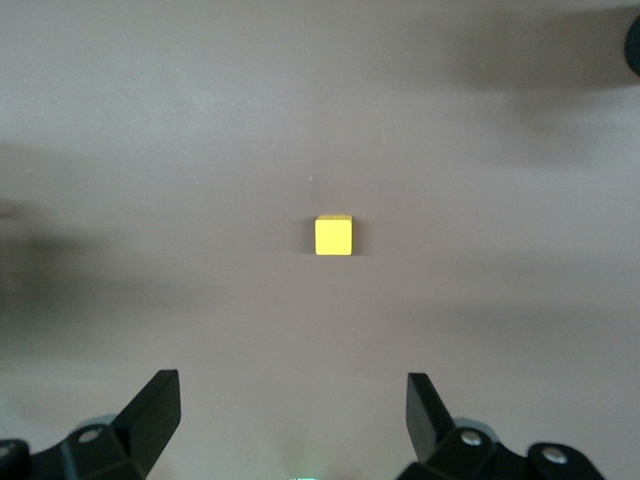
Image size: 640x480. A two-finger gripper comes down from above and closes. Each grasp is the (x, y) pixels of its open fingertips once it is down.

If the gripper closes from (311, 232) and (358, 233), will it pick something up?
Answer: Yes

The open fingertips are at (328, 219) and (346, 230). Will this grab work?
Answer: No

